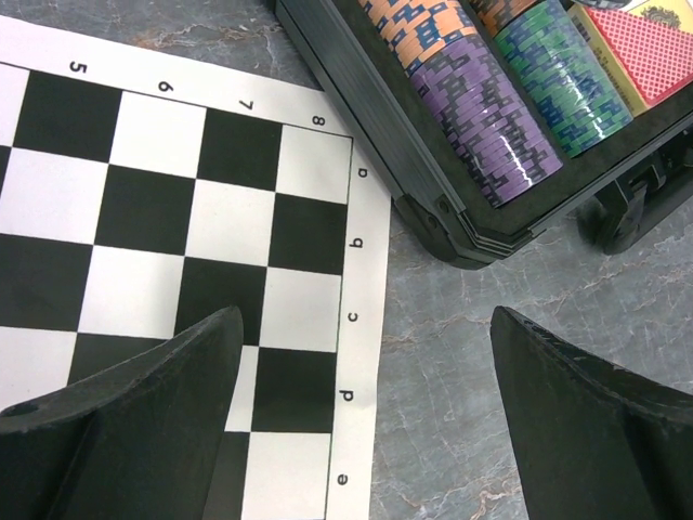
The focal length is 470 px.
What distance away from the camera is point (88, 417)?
71 millimetres

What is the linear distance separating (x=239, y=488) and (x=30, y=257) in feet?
0.424

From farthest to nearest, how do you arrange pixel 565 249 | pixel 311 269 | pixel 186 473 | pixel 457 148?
pixel 565 249, pixel 311 269, pixel 457 148, pixel 186 473

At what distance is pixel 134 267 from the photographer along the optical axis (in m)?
0.207

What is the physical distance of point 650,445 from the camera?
0.207 feet

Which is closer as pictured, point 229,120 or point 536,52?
point 536,52

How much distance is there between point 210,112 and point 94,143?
0.173 ft

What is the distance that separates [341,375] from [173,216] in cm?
10.6

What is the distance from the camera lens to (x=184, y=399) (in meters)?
0.104

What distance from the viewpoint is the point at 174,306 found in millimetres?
209

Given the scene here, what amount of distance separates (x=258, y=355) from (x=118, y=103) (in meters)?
0.132

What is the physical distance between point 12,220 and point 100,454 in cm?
16.7

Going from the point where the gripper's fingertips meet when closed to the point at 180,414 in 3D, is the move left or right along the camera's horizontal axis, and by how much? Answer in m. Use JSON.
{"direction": "left", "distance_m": 0.042}

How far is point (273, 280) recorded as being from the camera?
0.222 metres

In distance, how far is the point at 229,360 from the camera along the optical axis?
0.448 ft

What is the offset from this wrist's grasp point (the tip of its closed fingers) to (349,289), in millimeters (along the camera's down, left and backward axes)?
(-4, 5, -82)

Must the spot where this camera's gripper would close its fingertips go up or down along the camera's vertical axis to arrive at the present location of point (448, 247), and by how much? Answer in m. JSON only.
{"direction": "up", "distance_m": 0.025}

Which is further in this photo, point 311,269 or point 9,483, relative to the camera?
point 311,269

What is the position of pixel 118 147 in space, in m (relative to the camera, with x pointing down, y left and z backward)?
(-0.050, 0.102, -0.215)

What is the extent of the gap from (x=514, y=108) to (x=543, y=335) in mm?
112

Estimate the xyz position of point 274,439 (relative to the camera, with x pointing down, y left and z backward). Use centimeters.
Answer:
(7.9, 3.2, -20.9)

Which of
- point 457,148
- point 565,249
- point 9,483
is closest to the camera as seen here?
point 9,483

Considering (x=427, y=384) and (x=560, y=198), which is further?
(x=427, y=384)

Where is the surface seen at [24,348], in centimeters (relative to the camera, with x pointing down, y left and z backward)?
(3.5, 12.7, -19.1)

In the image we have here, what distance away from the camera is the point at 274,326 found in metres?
0.218

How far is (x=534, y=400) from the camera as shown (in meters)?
0.108

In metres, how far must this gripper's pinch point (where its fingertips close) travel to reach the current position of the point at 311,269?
0.084
